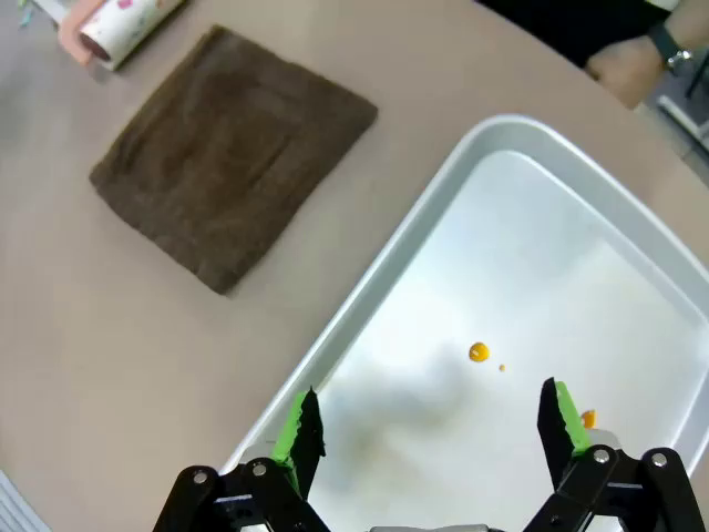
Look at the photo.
(1) which is deeper the spot at pixel (41,129) or the silver metal tray at (366,278)
Solution: The spot at pixel (41,129).
(2) how far is it the silver metal tray at (366,278) to the spot at pixel (340,167)
Report lengths in millimetres.
Solution: 83mm.
(3) What distance separates the spot at pixel (222,405) from the camera? Report lengths in millimetres.
Solution: 239mm.
(4) Estimate the distance between the camera and the spot at pixel (68,385). Report lengths in millimetres.
Solution: 242mm.
